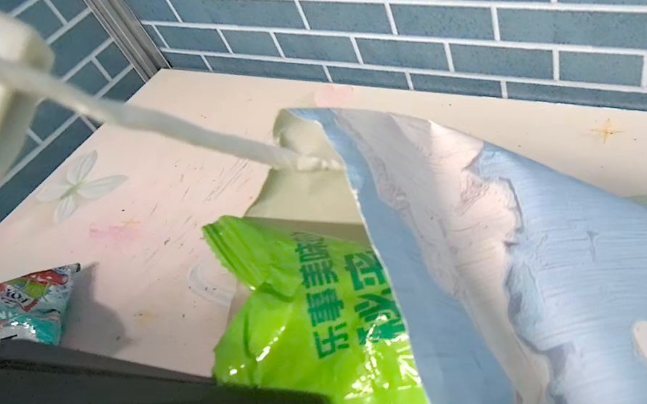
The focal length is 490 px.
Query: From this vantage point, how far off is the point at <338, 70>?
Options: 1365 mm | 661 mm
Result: 661 mm
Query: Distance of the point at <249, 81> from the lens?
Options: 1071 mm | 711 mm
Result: 711 mm
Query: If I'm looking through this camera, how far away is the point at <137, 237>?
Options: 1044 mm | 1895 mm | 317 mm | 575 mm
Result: 575 mm
